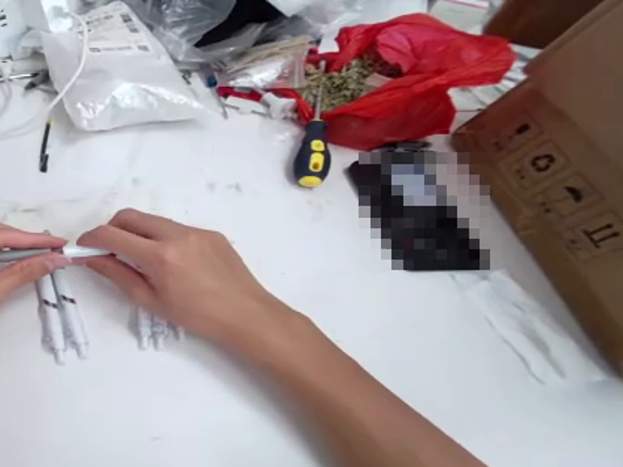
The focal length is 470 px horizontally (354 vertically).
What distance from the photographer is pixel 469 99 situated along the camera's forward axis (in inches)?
28.79

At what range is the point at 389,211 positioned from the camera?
0.517 meters

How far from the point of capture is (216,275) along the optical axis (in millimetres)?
307

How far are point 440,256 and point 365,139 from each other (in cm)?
18.2

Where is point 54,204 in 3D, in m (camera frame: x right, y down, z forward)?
(-0.224, -0.036, 0.379)

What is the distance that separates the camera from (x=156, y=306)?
0.296m

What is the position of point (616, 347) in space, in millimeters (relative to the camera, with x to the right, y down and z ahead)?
(222, 122, 500)

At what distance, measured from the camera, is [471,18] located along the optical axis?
0.866 meters

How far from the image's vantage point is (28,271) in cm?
26.8

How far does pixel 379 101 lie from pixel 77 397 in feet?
1.522

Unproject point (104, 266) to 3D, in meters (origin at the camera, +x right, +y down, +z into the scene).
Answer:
(-0.142, 0.032, 0.310)

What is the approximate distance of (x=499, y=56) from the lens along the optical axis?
0.505 m

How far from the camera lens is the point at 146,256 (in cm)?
27.9

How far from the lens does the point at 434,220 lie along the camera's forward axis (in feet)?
1.746
